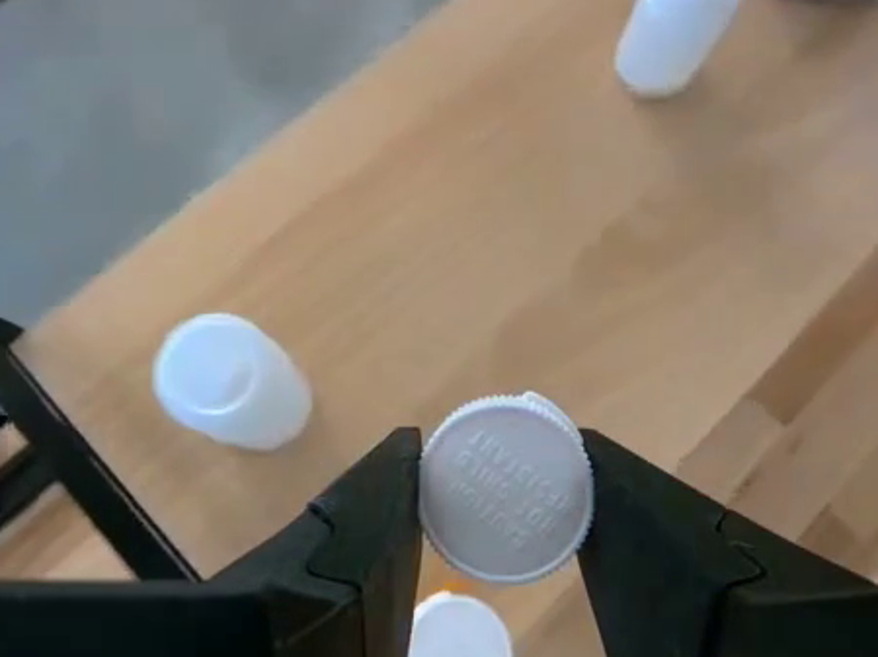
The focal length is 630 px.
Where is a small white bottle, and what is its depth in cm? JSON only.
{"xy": [229, 385], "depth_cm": 16.4}
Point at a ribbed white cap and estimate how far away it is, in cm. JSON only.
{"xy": [502, 490], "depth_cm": 9.3}
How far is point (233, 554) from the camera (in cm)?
21.0
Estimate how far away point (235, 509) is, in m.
0.21
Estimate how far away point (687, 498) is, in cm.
7.8
